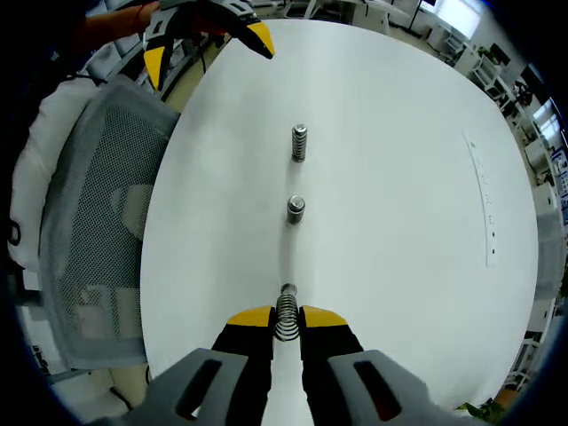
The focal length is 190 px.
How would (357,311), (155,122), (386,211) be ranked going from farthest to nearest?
(155,122) > (386,211) > (357,311)

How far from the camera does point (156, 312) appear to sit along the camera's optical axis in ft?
0.62

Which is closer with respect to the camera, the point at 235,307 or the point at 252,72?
the point at 235,307

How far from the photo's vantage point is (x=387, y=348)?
0.571ft

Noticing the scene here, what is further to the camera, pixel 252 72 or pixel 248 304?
pixel 252 72

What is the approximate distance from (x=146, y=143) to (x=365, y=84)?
0.41m

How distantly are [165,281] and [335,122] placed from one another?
32.4 cm

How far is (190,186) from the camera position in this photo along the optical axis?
224 millimetres

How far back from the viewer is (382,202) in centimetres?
21.4

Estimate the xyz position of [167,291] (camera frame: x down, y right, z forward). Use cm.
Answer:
(9.4, -15.8, 19.6)

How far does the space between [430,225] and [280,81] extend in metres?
0.34

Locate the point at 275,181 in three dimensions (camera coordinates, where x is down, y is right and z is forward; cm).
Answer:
(-4.6, -1.5, 22.2)

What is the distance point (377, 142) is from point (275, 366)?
0.33 metres

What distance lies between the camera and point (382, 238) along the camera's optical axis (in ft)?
0.67

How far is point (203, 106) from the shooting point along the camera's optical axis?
0.26 metres

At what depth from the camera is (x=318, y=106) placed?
0.25 m

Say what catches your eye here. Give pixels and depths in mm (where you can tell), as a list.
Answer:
- spring (287,312): 111 mm
- grey mesh chair (107,221)
- flat white strip (485,204)

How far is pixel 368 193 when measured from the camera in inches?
8.53
